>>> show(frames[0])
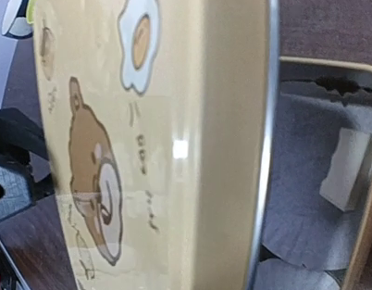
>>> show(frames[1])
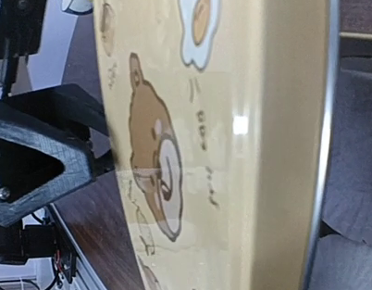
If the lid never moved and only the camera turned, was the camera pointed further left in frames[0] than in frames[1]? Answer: no
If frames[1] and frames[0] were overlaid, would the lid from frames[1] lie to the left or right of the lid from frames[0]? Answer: right
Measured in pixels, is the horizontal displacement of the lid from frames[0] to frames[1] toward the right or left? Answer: right
